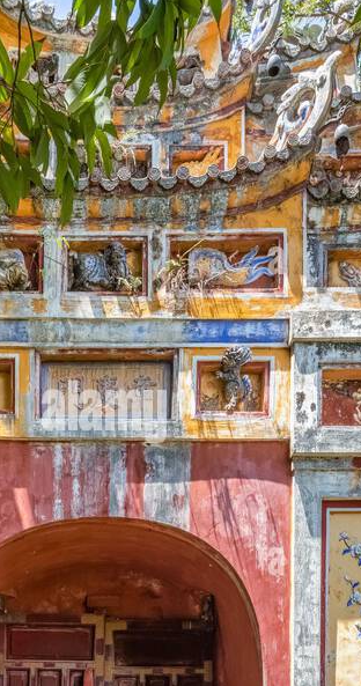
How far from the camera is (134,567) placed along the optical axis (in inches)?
252

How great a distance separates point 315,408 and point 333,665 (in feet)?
5.36

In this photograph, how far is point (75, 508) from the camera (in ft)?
16.9

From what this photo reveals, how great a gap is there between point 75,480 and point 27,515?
382 millimetres

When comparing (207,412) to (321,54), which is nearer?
(207,412)

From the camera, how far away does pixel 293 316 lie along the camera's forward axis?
545 cm

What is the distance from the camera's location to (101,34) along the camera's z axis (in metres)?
2.70

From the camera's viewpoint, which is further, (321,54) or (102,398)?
(321,54)

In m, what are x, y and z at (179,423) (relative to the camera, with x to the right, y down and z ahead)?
(-0.01, 0.53, 5.28)

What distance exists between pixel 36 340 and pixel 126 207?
1074 millimetres

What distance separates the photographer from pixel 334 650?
5120 millimetres

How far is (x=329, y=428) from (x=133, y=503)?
52.4 inches

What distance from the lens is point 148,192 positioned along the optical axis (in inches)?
221

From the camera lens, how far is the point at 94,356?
5380 millimetres

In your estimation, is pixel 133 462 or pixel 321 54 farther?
pixel 321 54

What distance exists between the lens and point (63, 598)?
633 centimetres

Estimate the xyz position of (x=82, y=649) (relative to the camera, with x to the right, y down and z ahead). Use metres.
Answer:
(-0.77, 2.42, 6.22)

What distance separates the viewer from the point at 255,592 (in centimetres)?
517

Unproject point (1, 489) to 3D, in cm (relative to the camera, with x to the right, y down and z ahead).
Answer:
(-114, 94, 514)

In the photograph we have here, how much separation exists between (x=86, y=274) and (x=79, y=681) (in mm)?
3162

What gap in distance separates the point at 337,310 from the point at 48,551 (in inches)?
103
